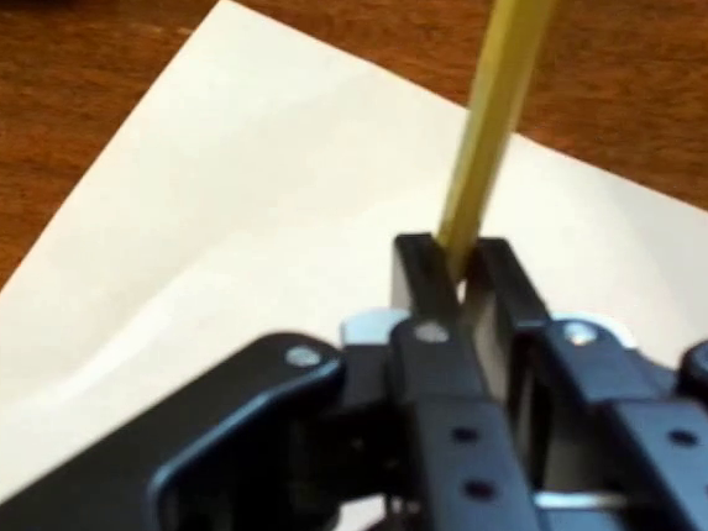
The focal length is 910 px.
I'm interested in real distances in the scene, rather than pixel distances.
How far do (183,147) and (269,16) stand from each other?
0.052 metres

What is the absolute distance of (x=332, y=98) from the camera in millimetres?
259

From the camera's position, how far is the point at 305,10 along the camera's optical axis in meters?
0.274

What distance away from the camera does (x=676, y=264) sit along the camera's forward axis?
23.1 cm

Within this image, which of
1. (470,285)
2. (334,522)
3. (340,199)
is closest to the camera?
(334,522)

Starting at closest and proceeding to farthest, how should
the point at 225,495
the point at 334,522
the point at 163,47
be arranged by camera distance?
the point at 225,495
the point at 334,522
the point at 163,47

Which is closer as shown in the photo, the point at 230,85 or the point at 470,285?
the point at 470,285

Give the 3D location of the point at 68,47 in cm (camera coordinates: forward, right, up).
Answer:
(27.4, -8.9, 6.8)

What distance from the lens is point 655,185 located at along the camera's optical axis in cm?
24.1

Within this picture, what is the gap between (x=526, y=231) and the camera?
23.8 cm

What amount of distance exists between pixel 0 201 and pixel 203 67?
7.1cm

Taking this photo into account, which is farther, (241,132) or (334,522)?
(241,132)

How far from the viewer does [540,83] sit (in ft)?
0.842

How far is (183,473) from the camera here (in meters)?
0.097

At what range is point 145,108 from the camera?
0.860 ft

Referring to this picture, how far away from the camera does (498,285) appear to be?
14.9cm

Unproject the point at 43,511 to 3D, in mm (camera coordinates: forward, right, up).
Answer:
(91, -31, -25)

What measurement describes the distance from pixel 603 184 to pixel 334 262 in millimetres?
73

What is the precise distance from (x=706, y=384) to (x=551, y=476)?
24mm

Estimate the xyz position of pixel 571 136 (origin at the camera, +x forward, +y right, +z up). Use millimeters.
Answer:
(249, 58, 35)

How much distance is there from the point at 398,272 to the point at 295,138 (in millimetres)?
105

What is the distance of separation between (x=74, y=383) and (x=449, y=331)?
13.1cm

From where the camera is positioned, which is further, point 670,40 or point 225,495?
point 670,40
